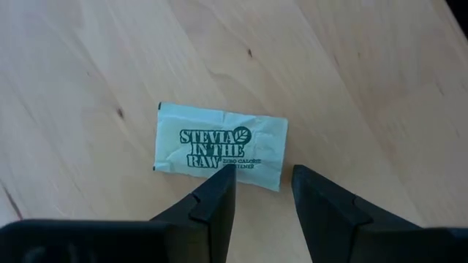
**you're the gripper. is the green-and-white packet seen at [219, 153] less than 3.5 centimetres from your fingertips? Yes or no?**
yes

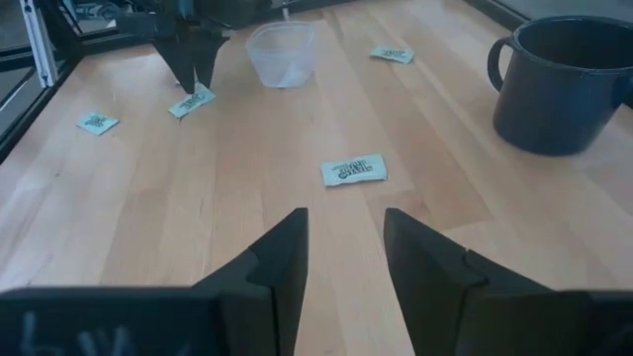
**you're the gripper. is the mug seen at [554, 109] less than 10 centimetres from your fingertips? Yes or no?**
no

